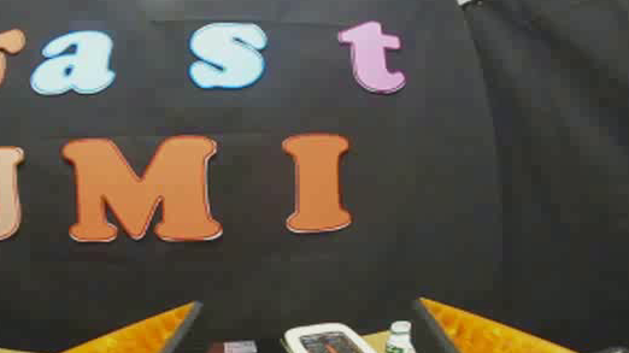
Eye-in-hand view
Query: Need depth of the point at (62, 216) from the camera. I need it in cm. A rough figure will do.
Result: 77 centimetres, roughly.
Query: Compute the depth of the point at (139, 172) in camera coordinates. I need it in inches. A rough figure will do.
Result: About 32 inches from the camera.
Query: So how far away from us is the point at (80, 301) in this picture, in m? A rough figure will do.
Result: Depth: 0.77 metres.
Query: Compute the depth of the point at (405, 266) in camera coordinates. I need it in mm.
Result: Roughly 1003 millimetres.
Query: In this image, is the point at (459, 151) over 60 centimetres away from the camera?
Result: yes
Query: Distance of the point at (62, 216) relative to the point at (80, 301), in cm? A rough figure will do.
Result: I'd say 24 centimetres.
